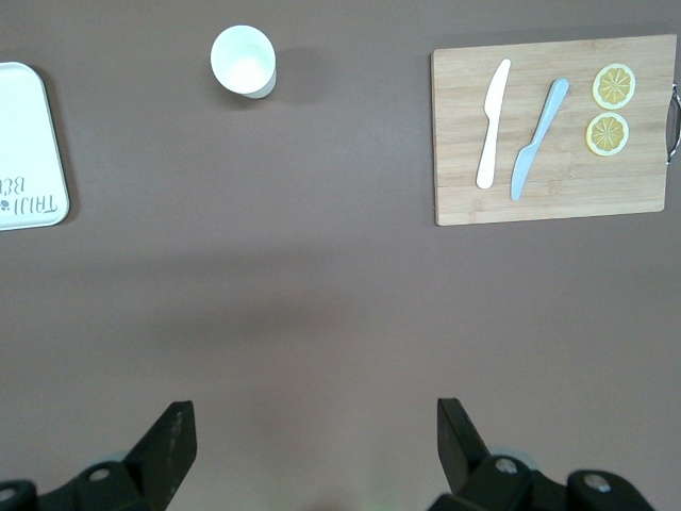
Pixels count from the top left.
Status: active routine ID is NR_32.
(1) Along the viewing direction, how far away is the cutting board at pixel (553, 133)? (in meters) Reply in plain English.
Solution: From where the picture was taken, the cutting board at pixel (553, 133) is about 0.572 m away.
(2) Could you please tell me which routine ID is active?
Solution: The active routine ID is NR_32.
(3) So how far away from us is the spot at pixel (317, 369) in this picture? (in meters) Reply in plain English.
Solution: Measured from the camera, the spot at pixel (317, 369) is 0.634 m away.
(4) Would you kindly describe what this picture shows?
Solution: Seen from above, a plain grey-brown surface holds a pale cup, a white tray-like item with lettering and a wooden board with knives and citrus slices, with two black robot parts at the bottom edge.
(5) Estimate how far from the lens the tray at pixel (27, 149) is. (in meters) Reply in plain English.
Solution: Measured from the camera, the tray at pixel (27, 149) is 0.571 m away.
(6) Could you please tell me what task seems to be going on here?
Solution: A two-armed robot appears to be set up to handle items on a tabletop, though it isn't holding anything yet.
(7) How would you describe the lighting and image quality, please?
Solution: Even, soft lighting with reasonably clear focus.
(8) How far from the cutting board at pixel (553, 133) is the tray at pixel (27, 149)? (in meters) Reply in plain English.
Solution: The real-world distance between the tray at pixel (27, 149) and the cutting board at pixel (553, 133) is approximately 0.738 m.
